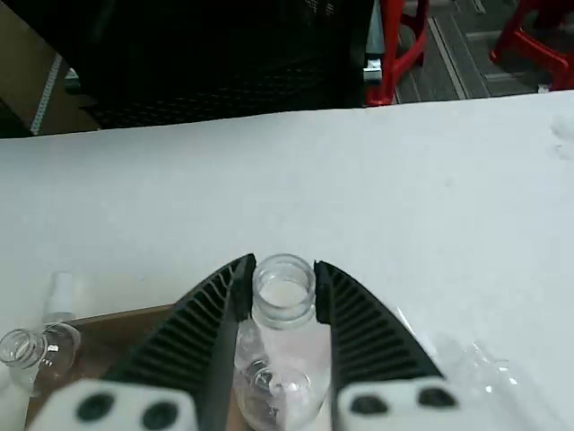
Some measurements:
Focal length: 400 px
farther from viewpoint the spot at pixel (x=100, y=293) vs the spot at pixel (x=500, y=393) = the spot at pixel (x=100, y=293)
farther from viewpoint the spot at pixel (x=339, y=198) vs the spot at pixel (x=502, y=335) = the spot at pixel (x=339, y=198)
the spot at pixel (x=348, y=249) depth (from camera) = 0.35 meters
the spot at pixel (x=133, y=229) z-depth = 0.38 meters
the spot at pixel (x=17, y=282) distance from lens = 0.35 meters
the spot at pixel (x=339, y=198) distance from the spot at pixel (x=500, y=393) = 0.20 meters
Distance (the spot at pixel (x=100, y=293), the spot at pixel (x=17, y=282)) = 0.08 meters
